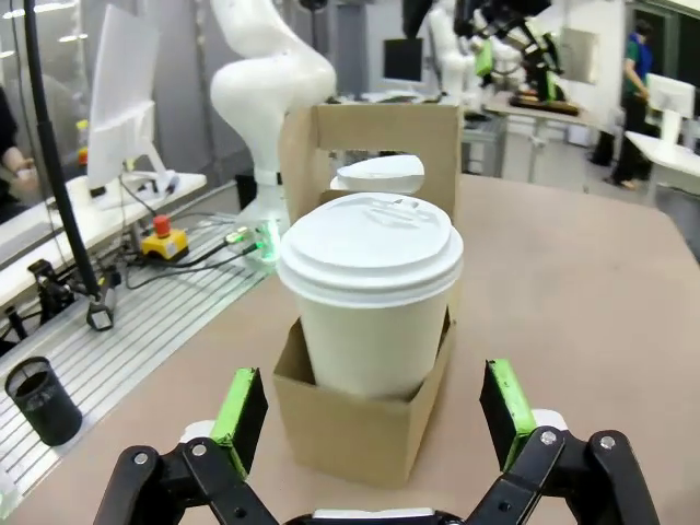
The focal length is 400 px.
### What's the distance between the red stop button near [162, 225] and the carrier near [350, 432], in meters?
0.737 meters

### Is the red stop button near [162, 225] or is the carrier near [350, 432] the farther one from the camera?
the red stop button

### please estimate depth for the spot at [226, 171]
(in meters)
3.786 meters

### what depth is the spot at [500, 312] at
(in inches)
15.8 inches

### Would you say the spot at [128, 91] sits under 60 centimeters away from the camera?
no

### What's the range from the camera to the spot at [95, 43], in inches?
86.2 inches

